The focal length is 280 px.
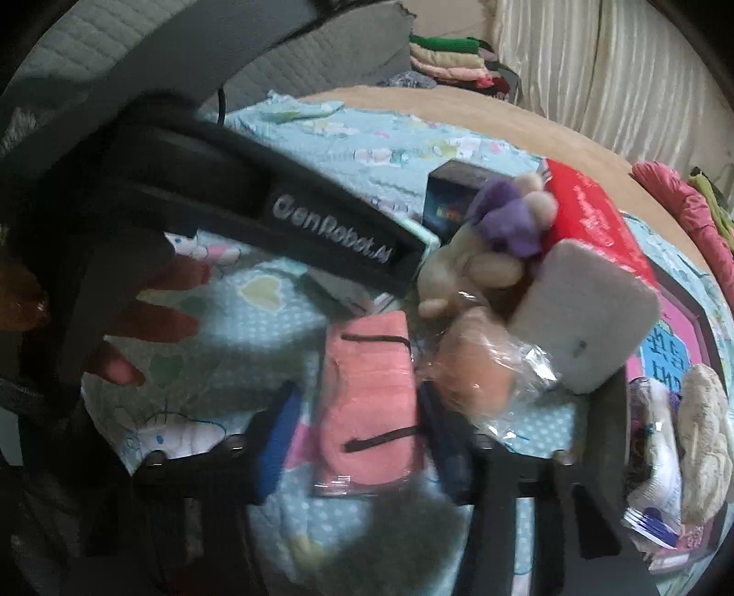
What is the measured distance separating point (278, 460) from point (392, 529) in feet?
0.191

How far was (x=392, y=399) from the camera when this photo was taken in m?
0.109

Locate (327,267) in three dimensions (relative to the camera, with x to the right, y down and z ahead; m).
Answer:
(-0.008, -0.011, 0.063)

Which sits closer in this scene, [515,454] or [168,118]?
[168,118]

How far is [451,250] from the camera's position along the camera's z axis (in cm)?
15.2

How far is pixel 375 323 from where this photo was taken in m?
0.140

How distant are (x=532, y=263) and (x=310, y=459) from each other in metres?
0.135

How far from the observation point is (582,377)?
4.90 inches

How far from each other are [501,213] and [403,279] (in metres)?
0.075

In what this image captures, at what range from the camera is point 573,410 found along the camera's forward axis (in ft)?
0.424

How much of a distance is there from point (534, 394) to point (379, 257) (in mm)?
101

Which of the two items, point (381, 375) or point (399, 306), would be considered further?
point (399, 306)

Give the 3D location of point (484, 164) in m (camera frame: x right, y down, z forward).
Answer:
(0.188, -0.229, 0.362)

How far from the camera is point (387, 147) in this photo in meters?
0.366

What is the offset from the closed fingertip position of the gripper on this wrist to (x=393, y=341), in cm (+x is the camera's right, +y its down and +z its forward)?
(1.4, -2.4, 0.3)

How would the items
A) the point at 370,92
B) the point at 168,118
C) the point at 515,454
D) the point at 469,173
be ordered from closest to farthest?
the point at 168,118 → the point at 515,454 → the point at 469,173 → the point at 370,92

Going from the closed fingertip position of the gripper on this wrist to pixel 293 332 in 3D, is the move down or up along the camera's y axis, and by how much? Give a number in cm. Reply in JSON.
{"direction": "up", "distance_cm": 2.6}

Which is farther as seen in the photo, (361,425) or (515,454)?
(361,425)

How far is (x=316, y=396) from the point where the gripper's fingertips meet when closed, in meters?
0.023

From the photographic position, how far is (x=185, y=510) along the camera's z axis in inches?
2.01

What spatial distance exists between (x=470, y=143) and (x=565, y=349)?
1.402ft

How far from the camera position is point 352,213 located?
6.1 cm

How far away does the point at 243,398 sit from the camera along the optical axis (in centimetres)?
12.6

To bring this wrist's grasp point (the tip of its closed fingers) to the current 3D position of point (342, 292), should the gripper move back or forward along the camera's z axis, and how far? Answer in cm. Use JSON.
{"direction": "forward", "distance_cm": 3.1}

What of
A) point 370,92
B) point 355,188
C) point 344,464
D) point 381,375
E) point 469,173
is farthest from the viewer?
point 370,92

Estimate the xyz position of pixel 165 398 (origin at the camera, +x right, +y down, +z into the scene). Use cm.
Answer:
(-10.8, 4.7, 12.4)

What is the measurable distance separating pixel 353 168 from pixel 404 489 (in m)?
0.320
